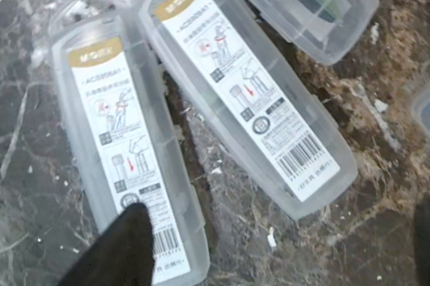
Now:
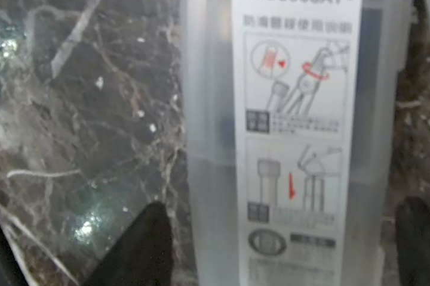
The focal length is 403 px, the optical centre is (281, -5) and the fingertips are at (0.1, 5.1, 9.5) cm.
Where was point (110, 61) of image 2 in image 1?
[34, 154]
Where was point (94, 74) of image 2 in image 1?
[26, 166]
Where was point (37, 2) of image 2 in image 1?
out of view
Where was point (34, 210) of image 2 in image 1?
[3, 280]
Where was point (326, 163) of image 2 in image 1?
[141, 144]
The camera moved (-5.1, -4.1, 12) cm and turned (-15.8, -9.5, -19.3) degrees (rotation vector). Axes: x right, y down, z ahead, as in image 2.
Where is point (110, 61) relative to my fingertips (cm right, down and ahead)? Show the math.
In image 1: (34, 154)
Lens distortion: small, but non-square pixels can throw off triangulation
Depth by eye ≈ 10.9 cm
Right of the camera = (x - centre x) * depth / focal length = (110 - 281) * 10.9 / 403 = -4.6 cm
Down from the camera = (y - centre y) * depth / focal length = (61 - (-5)) * 10.9 / 403 = 1.8 cm
Offset = (right, down, depth) - fingertips = (-4.6, 1.8, 10.9) - (0.1, 5.1, 9.5) = (-4.7, -3.3, 1.4) cm
Between the fingers? no
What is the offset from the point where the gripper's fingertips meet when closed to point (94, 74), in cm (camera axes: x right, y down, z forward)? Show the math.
In image 1: (26, 166)
Lens distortion: small, but non-square pixels can throw off triangulation
Depth by eye ≈ 11.1 cm
Right of the camera = (x - centre x) * depth / focal length = (94 - 281) * 11.1 / 403 = -5.2 cm
Down from the camera = (y - centre y) * depth / focal length = (74 - (-5)) * 11.1 / 403 = 2.2 cm
Offset = (right, down, depth) - fingertips = (-5.2, 2.2, 11.1) - (0.1, 5.1, 9.5) = (-5.3, -2.9, 1.6) cm
Between the fingers? no
